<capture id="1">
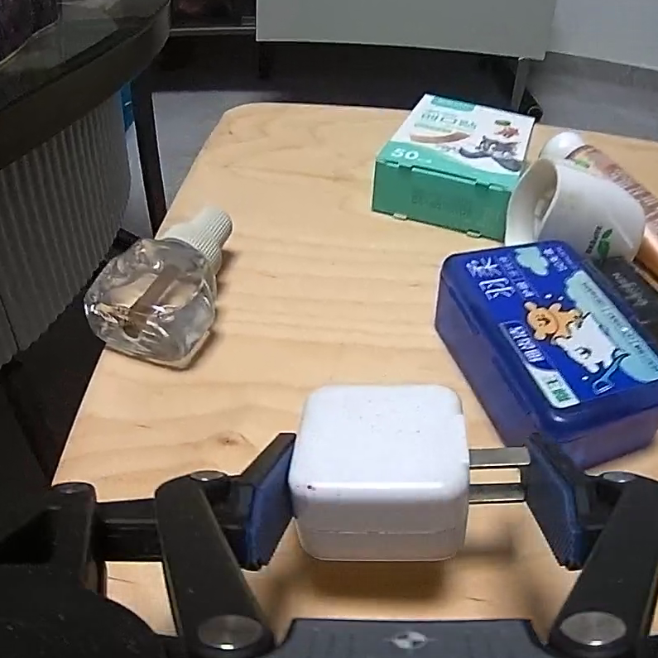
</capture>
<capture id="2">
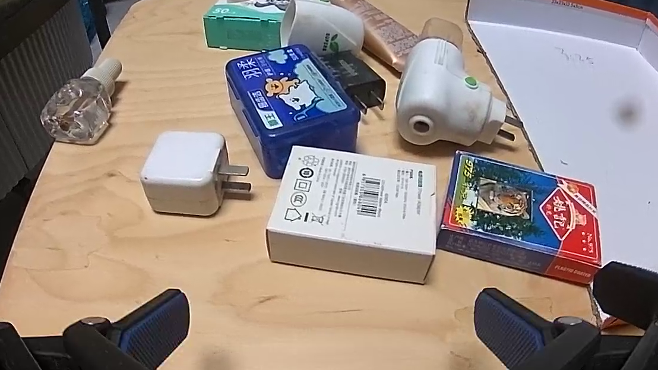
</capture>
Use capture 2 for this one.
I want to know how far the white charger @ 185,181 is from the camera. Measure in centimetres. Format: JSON {"result_cm": 22.0}
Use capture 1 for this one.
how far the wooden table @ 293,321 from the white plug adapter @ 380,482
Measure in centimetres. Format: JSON {"result_cm": 13.4}
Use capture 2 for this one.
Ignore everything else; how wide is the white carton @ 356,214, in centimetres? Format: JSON {"result_cm": 7.5}
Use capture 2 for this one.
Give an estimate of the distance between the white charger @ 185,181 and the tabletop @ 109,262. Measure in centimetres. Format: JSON {"result_cm": 6.1}
